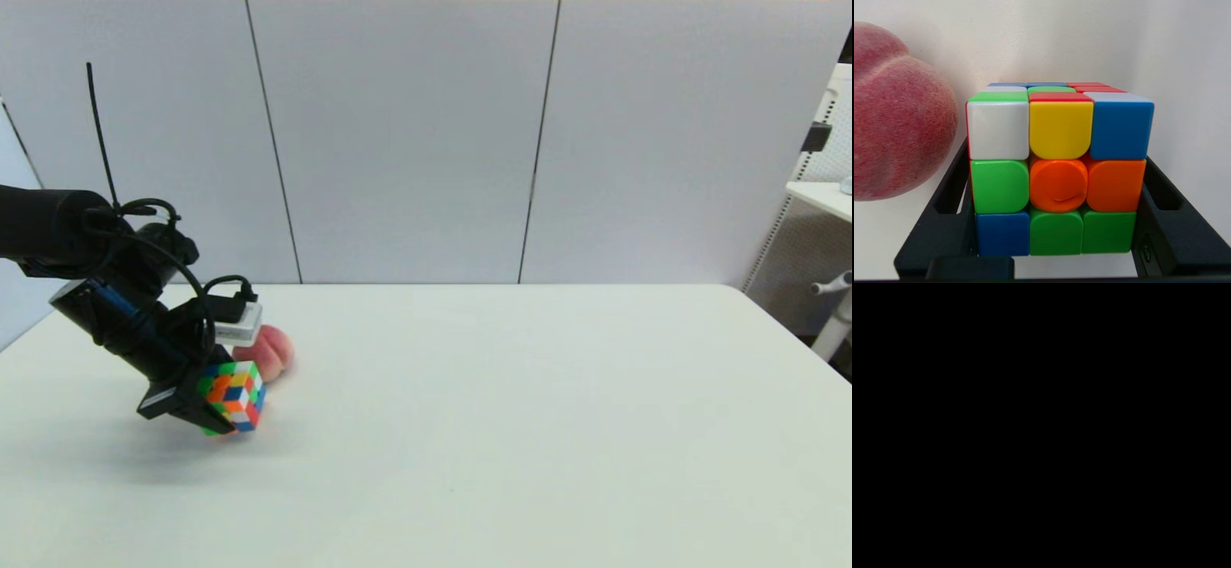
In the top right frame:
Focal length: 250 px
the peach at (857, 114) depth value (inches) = 3
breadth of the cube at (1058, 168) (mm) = 20
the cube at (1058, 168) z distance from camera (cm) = 8
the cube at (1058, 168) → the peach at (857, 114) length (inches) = 3
